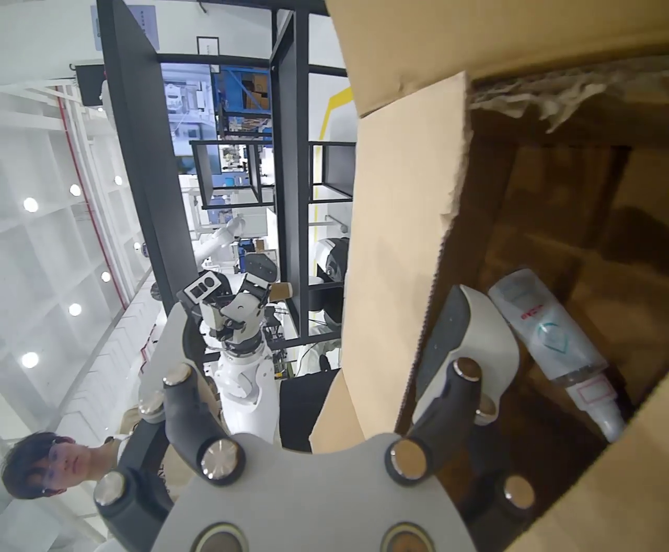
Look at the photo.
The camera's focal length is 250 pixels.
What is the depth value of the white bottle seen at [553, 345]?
Roughly 17.0 centimeters.
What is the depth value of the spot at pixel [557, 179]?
Roughly 18.2 centimeters.
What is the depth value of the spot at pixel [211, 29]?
Roughly 232.7 centimeters.
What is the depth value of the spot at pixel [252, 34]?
Roughly 244.8 centimeters.
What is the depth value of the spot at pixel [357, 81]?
Roughly 13.8 centimeters.
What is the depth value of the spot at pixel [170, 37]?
Roughly 224.8 centimeters.
